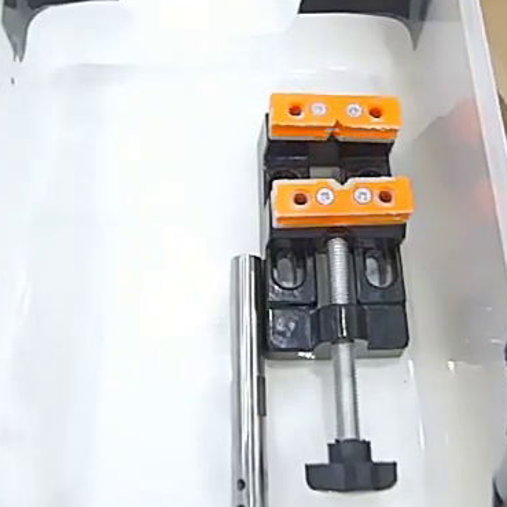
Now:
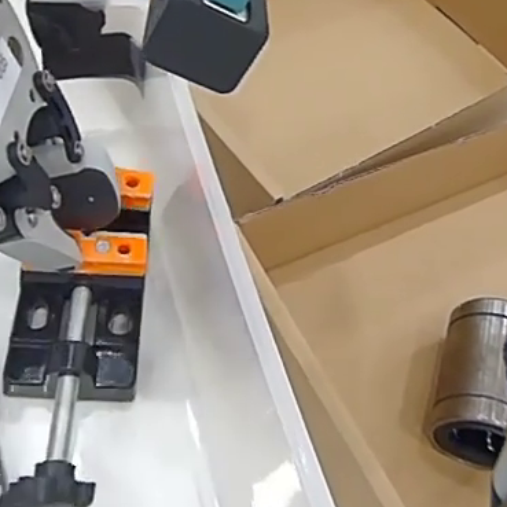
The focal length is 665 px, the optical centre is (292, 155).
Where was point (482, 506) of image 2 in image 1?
out of view
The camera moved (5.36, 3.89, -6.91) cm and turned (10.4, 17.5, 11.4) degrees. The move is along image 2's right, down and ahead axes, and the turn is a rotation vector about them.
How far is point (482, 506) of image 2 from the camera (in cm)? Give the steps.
In image 1: out of view, so can't triangulate
Estimated depth ≈ 32.3 cm
